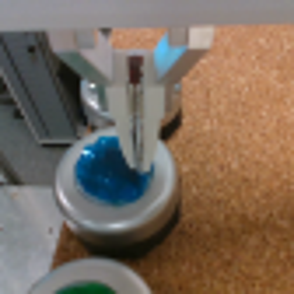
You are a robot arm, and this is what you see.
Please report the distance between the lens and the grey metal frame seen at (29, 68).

1.656 metres.

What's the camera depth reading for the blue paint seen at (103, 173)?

0.191 metres.

